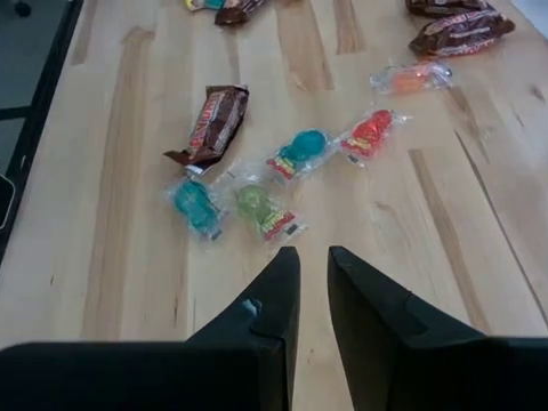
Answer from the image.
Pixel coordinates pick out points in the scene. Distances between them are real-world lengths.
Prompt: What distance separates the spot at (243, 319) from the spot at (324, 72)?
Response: 33.0 centimetres

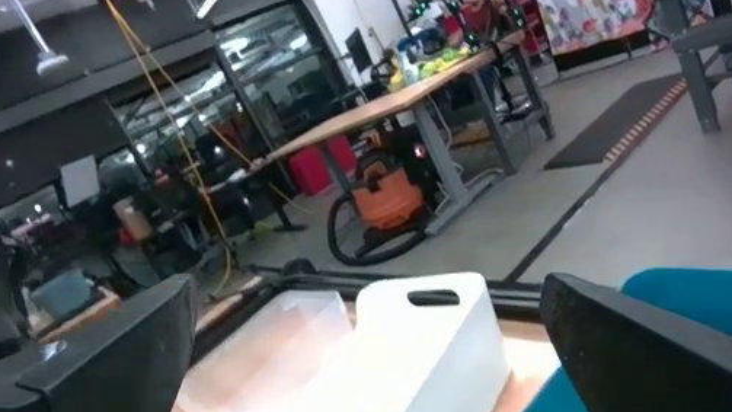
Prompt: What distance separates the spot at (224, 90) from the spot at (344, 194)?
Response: 166.1 centimetres

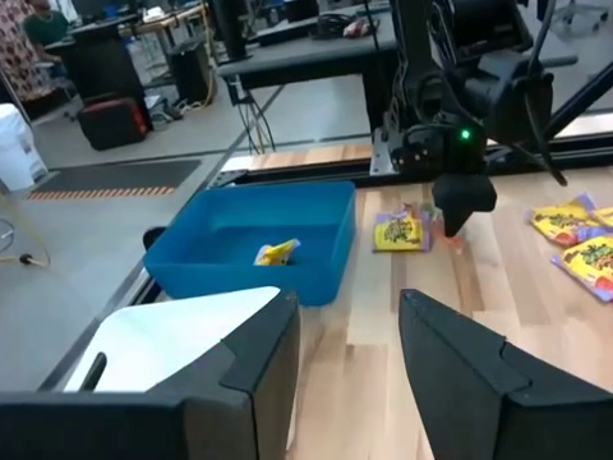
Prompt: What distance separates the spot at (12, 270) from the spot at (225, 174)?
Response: 237.9 centimetres

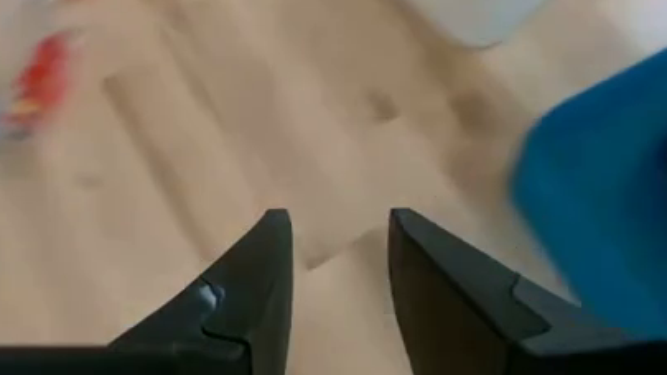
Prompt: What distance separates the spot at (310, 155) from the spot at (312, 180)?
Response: 1.4 centimetres

